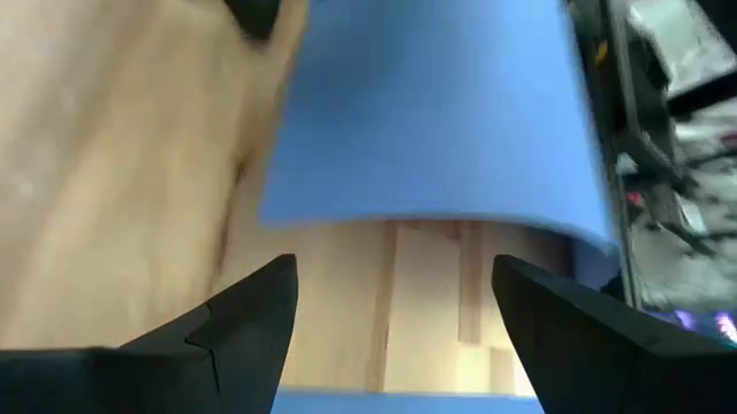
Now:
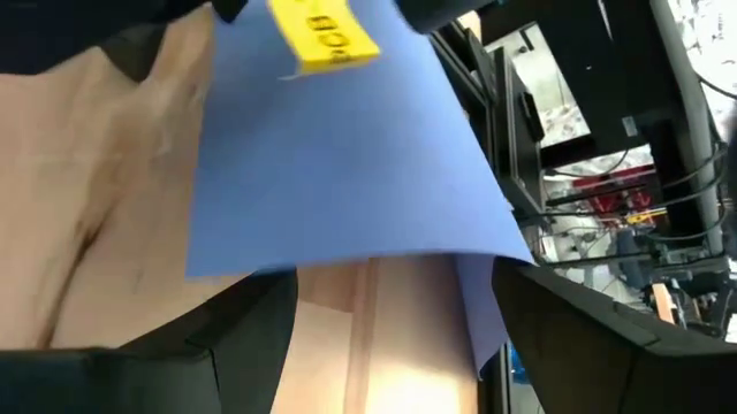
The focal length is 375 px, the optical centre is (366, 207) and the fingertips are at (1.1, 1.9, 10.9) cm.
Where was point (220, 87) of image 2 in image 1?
[314, 40]
